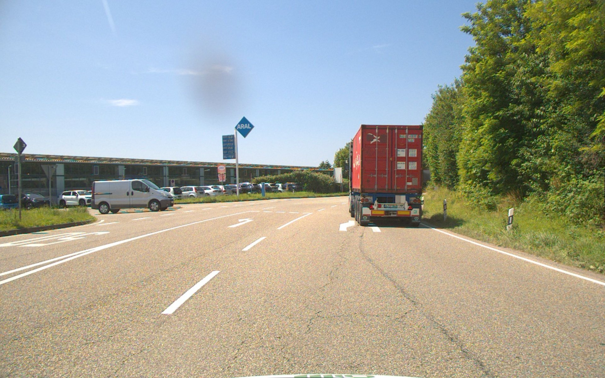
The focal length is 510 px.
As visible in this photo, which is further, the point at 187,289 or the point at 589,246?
the point at 589,246

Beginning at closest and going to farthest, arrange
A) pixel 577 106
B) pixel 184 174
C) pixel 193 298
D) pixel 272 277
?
pixel 193 298 < pixel 272 277 < pixel 577 106 < pixel 184 174

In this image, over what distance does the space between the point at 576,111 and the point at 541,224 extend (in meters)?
3.92

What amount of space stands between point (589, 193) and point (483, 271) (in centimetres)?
785

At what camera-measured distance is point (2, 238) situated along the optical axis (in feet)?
48.5

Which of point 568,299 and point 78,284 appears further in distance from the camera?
point 78,284

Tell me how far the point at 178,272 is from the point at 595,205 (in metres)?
12.3

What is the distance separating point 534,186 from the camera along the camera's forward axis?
1982 cm

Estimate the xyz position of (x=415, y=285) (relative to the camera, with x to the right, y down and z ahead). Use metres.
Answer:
(1.69, 1.50, 8.01)

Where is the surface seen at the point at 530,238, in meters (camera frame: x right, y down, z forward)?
(5.95, 1.34, 13.56)

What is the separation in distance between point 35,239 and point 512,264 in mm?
12404

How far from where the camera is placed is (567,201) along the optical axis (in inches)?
676

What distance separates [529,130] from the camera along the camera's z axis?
69.0 feet

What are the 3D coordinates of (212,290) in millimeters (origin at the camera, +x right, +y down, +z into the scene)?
(-1394, 1467, 7481)

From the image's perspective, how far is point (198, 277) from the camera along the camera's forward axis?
8465mm

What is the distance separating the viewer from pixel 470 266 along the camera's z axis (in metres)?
10.1

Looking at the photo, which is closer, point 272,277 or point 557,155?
point 272,277

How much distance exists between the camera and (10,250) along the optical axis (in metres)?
11.6

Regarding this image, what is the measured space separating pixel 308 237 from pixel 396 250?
376 centimetres

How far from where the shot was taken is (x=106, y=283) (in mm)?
7921

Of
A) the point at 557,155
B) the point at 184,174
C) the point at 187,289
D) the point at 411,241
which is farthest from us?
the point at 184,174

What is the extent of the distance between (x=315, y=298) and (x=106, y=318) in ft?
8.86

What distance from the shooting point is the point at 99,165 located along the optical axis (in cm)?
5767
